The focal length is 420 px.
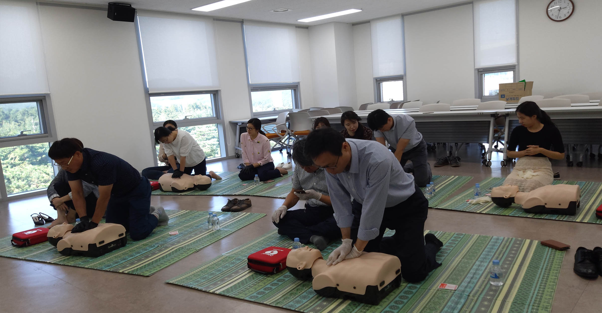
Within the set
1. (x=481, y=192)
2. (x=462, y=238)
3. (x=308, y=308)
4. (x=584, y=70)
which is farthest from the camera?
(x=584, y=70)

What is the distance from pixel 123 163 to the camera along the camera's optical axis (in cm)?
355

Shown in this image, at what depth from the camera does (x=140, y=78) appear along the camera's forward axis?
24.5 ft

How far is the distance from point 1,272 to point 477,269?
3.50 metres

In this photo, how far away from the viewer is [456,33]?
8969 mm

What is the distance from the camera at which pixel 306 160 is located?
2150 mm

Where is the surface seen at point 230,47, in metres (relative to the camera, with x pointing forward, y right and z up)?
(8.83, -1.49, 2.31)

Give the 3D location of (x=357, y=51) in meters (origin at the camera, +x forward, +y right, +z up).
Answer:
(10.54, 1.44, 2.65)

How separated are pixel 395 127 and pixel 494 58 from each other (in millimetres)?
5207

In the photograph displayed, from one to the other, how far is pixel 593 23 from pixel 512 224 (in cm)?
624

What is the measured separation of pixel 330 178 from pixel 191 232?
2.06 metres

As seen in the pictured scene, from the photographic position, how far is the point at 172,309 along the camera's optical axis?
2.42 meters

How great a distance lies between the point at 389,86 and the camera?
33.7 feet

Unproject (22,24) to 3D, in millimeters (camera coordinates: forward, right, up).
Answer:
(6105, -4080, 1931)

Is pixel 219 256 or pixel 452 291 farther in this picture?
pixel 219 256

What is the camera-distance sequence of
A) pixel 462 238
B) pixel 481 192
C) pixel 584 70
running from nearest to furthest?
pixel 462 238, pixel 481 192, pixel 584 70

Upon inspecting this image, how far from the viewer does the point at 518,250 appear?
9.07ft

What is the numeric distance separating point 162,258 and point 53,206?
199cm

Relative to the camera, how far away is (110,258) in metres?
3.33

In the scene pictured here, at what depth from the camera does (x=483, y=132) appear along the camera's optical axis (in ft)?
20.4

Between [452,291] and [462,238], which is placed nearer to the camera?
[452,291]

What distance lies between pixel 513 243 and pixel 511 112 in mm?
3284

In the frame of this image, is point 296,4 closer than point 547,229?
No
